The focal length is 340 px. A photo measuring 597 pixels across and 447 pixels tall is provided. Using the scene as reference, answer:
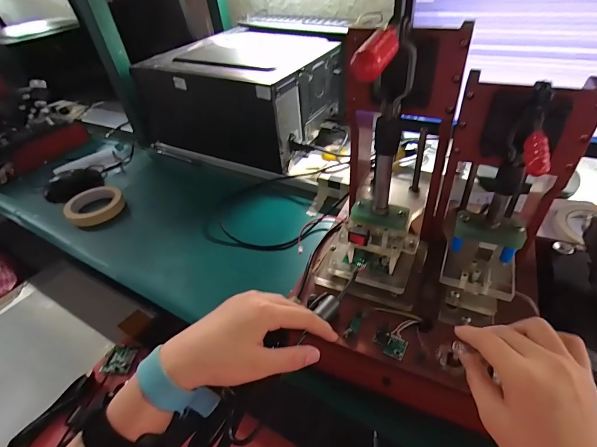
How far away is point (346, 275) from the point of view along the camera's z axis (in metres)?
0.378

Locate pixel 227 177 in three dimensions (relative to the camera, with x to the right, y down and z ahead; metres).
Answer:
(-0.146, -0.095, 0.697)

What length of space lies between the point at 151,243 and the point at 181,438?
0.352 m

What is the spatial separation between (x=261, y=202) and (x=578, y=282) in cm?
48.4

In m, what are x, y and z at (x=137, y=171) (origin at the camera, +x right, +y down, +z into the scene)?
(-0.367, -0.119, 0.784)

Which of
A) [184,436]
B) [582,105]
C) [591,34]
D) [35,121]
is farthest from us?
[35,121]

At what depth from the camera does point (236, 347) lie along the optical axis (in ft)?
0.871

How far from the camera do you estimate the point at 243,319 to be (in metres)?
0.278

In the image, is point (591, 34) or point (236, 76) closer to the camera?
point (591, 34)

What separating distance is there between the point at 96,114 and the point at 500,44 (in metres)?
1.001

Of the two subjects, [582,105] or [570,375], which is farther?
[582,105]

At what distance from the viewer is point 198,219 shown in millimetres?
603

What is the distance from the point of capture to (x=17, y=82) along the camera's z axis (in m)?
0.913

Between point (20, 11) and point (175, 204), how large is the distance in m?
1.669

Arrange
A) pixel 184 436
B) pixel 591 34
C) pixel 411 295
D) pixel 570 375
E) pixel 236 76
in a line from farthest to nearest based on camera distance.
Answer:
1. pixel 236 76
2. pixel 591 34
3. pixel 411 295
4. pixel 184 436
5. pixel 570 375

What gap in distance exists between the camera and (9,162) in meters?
0.772

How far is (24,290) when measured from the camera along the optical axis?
0.848 meters

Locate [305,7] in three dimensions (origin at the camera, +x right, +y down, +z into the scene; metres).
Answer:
(0.019, -0.558, 0.865)

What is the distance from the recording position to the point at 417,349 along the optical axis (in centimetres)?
32.1

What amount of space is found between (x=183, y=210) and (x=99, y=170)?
291 millimetres

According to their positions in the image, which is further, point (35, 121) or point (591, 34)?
point (35, 121)

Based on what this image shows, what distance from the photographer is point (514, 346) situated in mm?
244

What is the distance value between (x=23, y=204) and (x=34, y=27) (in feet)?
3.404
